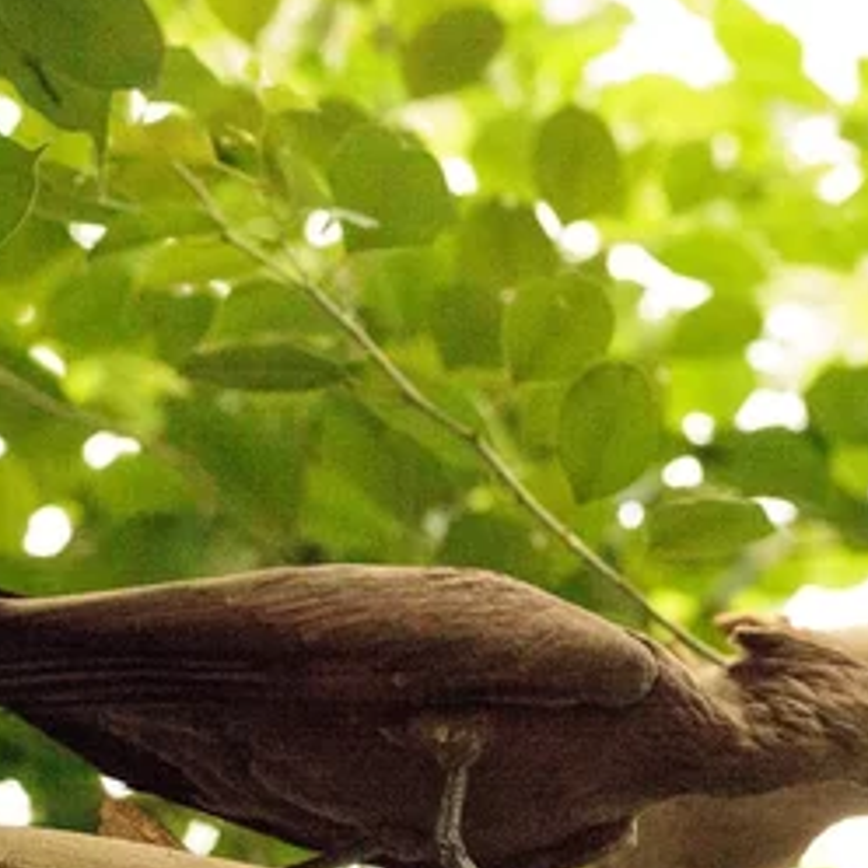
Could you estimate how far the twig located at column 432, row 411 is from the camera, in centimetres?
195.9 cm
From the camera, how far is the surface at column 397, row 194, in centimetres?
194.4 cm
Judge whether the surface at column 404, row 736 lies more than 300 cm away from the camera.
No
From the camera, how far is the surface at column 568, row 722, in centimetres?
178.0 cm
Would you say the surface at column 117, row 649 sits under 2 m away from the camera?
Yes
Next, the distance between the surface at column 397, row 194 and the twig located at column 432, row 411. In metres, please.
0.108 m
